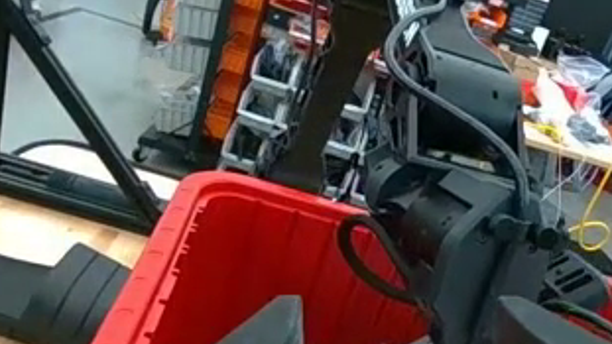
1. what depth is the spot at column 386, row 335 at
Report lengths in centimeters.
Around 54.9 centimeters.
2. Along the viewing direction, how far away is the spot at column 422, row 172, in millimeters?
Approximately 357 millimeters.
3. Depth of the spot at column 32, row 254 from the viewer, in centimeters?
Looks like 68.0 centimeters.
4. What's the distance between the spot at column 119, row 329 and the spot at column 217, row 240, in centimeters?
I get 20.2 centimeters.
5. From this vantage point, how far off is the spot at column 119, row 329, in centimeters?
About 31.2 centimeters from the camera.
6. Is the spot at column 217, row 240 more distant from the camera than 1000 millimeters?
No
